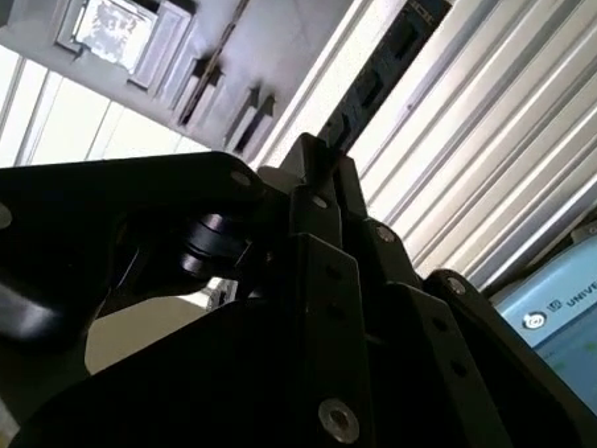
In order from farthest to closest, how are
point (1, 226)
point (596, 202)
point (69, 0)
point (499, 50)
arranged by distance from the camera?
point (596, 202)
point (499, 50)
point (69, 0)
point (1, 226)

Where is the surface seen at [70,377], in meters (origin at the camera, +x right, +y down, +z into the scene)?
(-0.030, 0.020, 0.069)

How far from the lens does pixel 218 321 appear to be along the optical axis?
0.271 feet

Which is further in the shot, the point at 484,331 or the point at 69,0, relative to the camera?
the point at 69,0

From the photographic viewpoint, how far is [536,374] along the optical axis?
9.8cm

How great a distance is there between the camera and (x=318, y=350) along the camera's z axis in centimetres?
7.3

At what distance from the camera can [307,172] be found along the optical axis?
134 mm

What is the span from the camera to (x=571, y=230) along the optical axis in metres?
0.379

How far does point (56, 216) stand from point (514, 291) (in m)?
0.350

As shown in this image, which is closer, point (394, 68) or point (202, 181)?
point (202, 181)

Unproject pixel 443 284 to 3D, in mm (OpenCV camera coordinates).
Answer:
(32, 13, 116)

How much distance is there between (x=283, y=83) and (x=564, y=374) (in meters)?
0.320

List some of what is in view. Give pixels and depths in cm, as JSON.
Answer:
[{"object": "ram", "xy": [381, 73], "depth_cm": 13.9}]

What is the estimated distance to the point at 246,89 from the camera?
12.01 inches

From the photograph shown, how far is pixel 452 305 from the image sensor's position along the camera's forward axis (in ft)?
0.366

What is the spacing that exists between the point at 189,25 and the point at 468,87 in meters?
0.169

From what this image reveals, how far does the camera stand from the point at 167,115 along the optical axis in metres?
0.312

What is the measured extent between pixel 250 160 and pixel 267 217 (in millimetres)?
231
